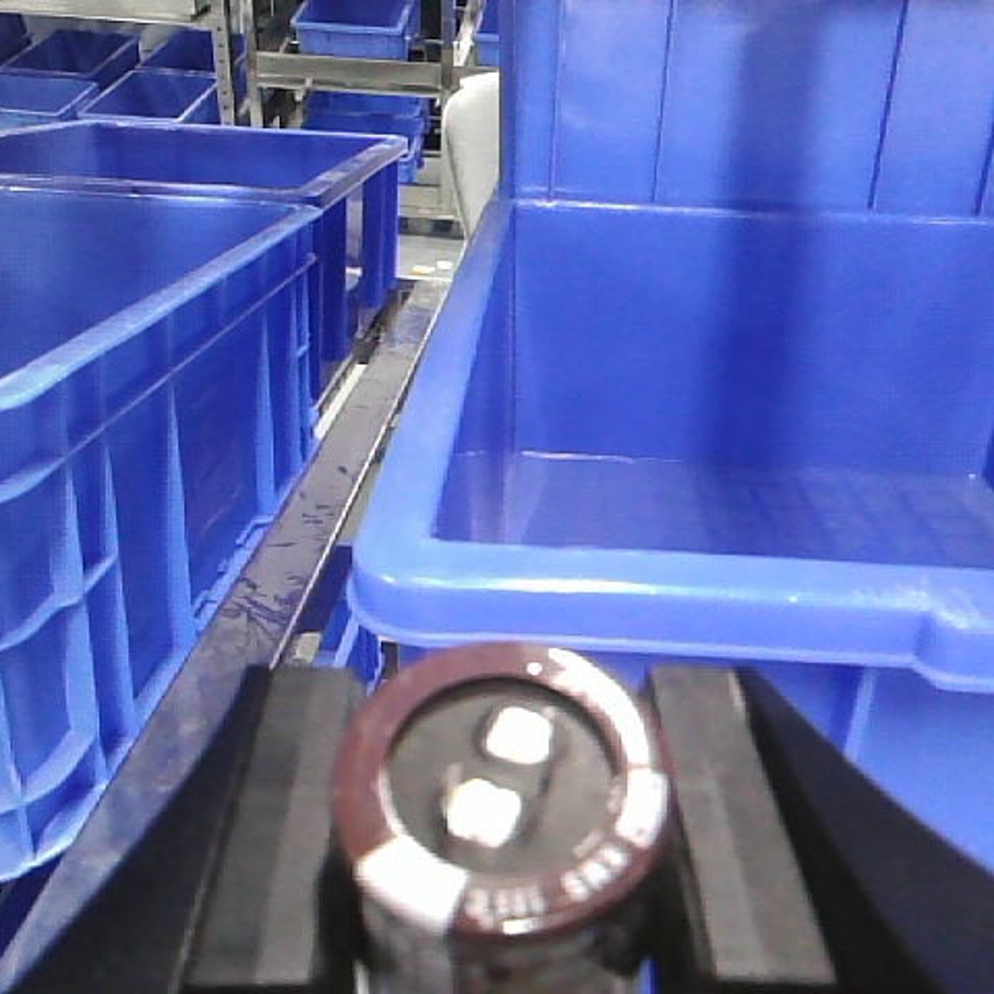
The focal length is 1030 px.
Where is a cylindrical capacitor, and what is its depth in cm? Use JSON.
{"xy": [502, 796], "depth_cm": 8.8}
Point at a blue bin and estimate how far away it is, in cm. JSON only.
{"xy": [73, 440], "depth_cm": 31.6}
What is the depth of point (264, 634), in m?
0.44
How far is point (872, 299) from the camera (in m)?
0.61
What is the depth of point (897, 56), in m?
0.58
